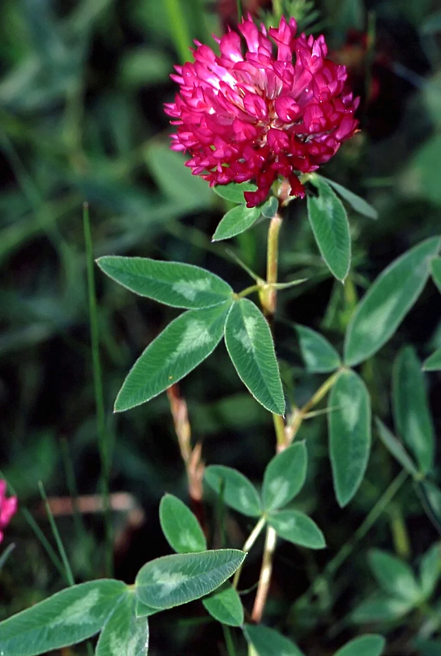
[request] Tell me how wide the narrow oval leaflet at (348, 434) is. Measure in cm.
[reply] 0.8 centimeters.
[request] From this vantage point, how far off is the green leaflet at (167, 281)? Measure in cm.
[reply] 22.1 centimeters.
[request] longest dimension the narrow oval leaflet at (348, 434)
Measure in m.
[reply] 0.025 meters.
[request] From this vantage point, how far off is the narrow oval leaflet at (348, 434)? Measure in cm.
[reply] 23.8 centimeters.
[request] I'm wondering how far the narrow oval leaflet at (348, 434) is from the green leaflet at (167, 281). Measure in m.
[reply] 0.046 meters.
